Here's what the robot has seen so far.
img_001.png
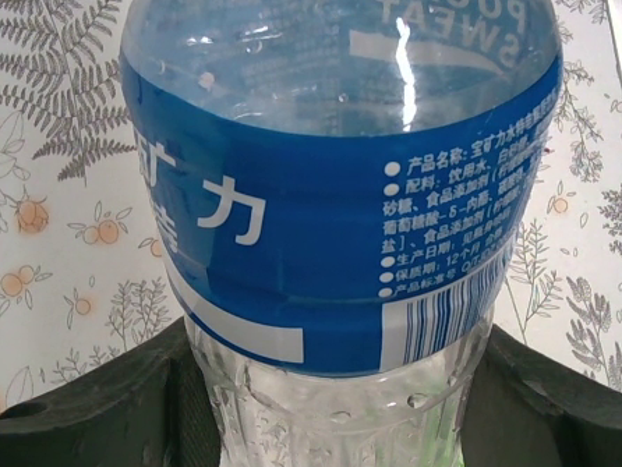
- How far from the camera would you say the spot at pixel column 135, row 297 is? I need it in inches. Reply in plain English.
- Estimated at 11.8 in.
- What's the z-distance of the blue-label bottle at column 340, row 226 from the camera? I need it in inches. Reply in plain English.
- 2.6 in or so.
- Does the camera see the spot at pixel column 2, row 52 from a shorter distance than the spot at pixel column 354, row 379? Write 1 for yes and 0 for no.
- 0
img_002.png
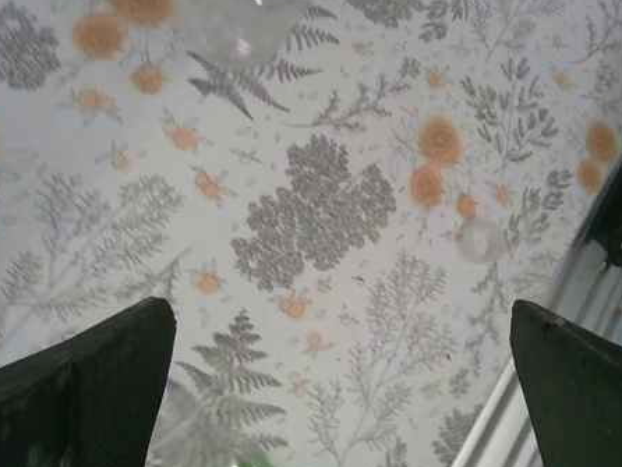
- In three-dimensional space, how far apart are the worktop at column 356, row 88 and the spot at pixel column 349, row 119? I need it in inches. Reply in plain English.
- The distance is about 1.0 in.
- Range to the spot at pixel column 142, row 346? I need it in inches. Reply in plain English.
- About 5.1 in from the camera.
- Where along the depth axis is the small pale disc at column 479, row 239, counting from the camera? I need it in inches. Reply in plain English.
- 16.9 in or so.
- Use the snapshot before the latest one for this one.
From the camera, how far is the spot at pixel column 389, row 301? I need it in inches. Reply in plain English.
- Around 2.9 in.
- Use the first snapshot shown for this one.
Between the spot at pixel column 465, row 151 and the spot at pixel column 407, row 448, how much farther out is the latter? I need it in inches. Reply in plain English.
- The spot at pixel column 407, row 448 is 1.6 in farther back.
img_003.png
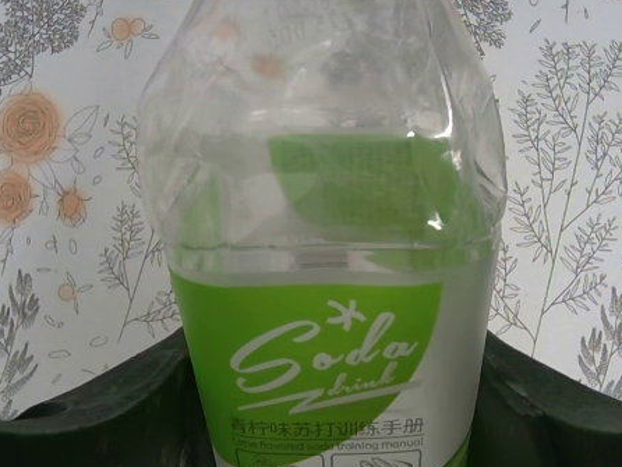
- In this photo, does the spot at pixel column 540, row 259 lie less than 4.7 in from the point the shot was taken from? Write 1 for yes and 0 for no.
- 0
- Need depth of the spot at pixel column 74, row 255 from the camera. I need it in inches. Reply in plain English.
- It's roughly 12.3 in from the lens.
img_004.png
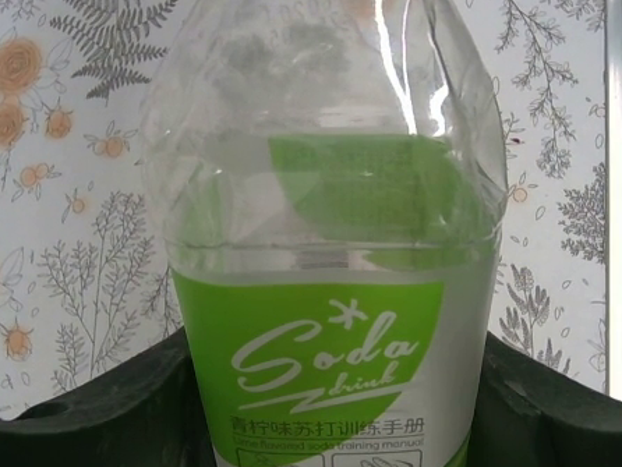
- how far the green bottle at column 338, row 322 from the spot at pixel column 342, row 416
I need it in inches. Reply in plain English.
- I'd say 0.7 in.
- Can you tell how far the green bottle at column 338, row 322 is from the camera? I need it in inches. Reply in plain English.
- Somewhere near 3.1 in.
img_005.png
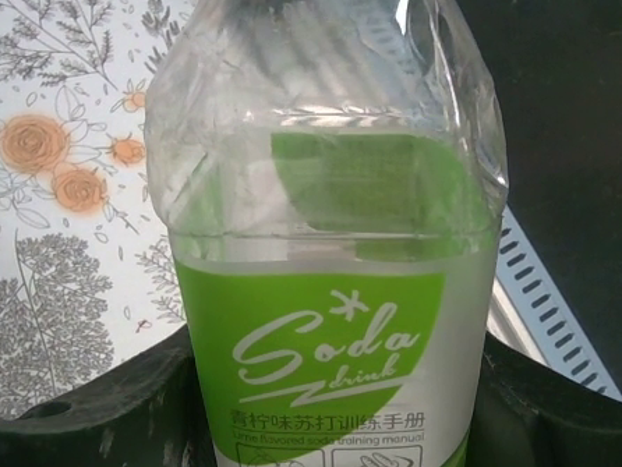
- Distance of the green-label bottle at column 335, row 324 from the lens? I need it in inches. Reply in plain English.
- Approximately 3.1 in.
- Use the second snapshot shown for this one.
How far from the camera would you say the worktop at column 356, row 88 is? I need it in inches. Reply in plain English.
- Roughly 16.2 in from the viewpoint.
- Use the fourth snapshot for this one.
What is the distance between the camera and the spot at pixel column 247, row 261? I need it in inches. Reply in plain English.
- Approximately 3.0 in.
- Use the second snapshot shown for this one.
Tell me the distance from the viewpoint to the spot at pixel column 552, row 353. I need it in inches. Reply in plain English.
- It's 4.5 in away.
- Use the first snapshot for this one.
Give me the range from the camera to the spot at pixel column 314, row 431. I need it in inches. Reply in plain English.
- I'd say 3.7 in.
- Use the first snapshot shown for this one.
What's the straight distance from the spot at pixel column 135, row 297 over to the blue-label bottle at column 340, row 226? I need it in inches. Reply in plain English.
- About 10.1 in.
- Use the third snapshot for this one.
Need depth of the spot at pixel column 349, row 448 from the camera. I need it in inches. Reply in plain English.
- The depth is 3.6 in.
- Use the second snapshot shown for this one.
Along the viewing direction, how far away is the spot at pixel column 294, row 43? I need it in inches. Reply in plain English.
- Maybe 15.7 in.
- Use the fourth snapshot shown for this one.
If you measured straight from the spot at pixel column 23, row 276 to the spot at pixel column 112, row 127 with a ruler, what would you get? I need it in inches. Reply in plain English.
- I get 4.3 in.
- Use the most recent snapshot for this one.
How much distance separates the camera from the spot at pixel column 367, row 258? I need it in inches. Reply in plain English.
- Maybe 2.9 in.
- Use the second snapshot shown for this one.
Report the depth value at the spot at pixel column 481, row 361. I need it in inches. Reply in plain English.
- Roughly 16.2 in.
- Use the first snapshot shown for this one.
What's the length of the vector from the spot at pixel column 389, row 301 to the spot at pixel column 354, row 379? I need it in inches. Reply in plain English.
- They're about 0.7 in apart.
